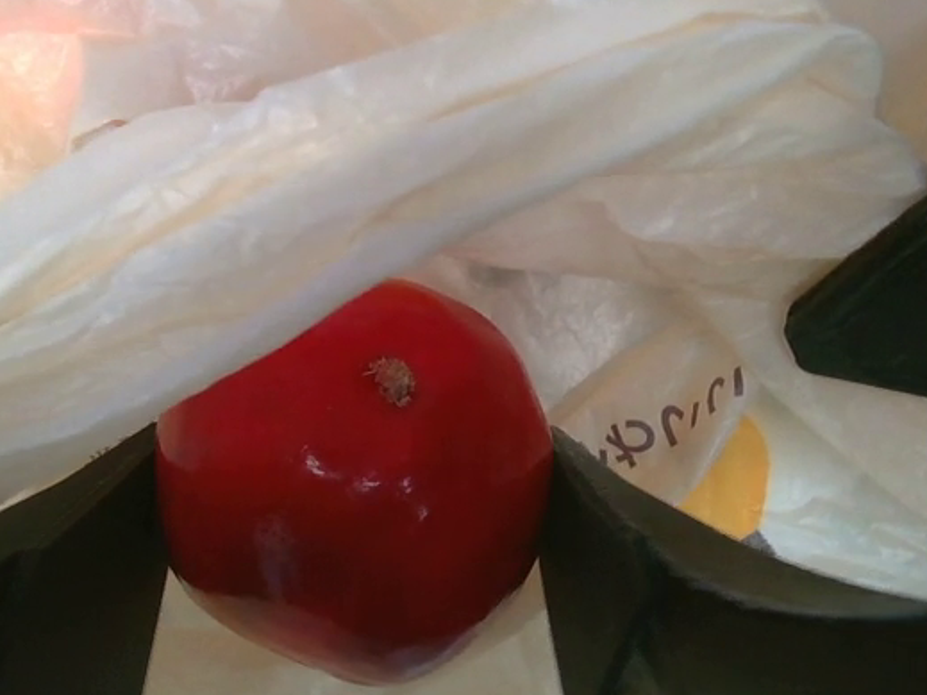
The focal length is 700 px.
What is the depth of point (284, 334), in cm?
9.8
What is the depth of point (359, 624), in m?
0.098
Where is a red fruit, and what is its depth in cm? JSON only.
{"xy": [356, 481], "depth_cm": 9.2}
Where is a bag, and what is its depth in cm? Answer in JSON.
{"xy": [102, 284], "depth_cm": 9.0}
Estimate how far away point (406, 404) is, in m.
0.096
